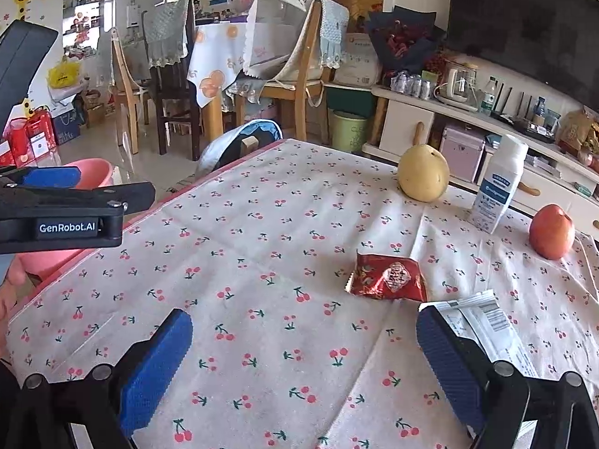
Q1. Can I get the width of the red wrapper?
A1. Approximately 1.6 inches

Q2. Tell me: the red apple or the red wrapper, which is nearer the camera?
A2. The red wrapper

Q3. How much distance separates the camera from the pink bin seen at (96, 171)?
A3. Approximately 14.1 inches

